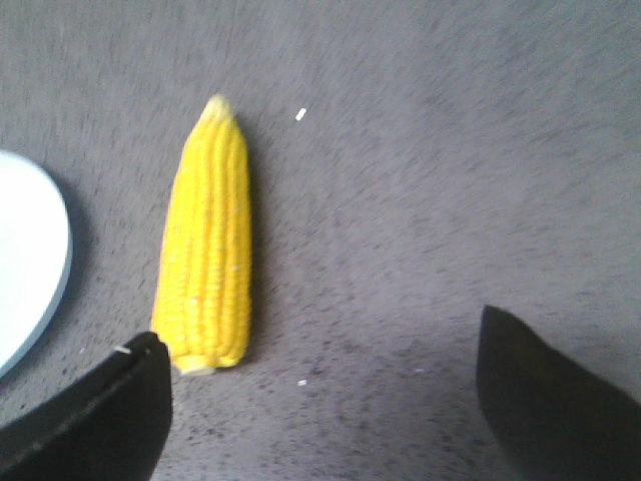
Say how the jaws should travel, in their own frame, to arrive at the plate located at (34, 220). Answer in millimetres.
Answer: left 194, down 41, forward 214
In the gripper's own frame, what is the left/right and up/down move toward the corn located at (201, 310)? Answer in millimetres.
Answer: left 62, down 55
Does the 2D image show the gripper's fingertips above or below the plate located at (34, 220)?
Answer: below
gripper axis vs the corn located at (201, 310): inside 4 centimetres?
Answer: no
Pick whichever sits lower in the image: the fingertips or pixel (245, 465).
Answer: pixel (245, 465)
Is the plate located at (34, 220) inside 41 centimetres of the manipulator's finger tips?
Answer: yes
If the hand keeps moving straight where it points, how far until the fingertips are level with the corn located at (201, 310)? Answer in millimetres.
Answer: 121
